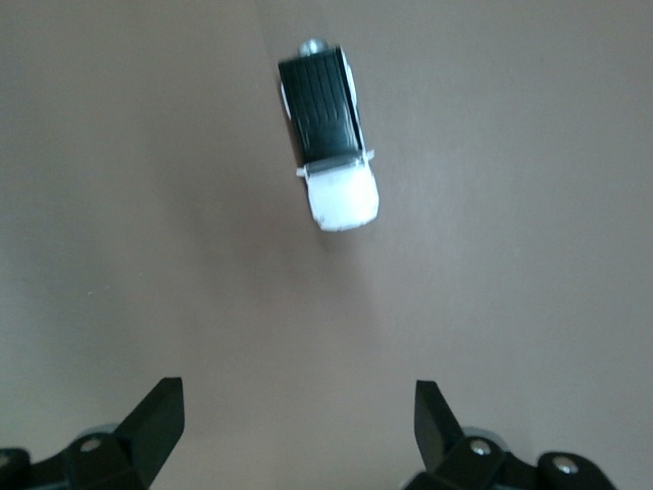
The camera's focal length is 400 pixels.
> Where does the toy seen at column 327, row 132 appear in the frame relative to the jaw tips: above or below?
above
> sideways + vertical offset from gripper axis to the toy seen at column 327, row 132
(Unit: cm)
1.1 cm to the right; 12.4 cm up
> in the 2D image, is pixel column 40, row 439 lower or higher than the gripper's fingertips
lower
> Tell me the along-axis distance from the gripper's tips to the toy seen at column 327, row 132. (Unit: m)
around 0.119 m
